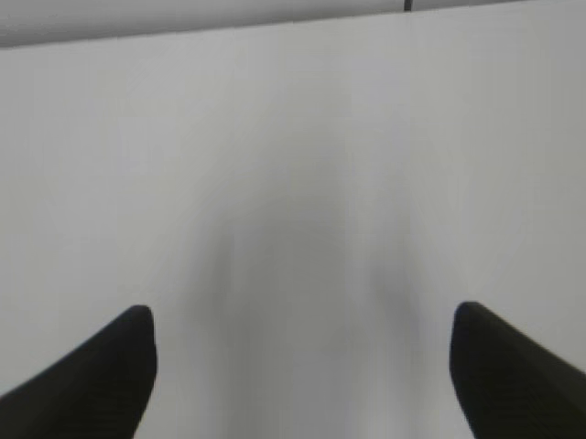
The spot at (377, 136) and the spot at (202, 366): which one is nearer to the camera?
spot at (202, 366)

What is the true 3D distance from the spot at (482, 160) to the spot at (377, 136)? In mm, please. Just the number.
71

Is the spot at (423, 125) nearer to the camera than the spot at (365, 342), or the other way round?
spot at (365, 342)

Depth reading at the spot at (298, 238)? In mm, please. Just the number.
297

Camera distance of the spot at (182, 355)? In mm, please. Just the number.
280

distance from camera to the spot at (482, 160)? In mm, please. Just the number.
297

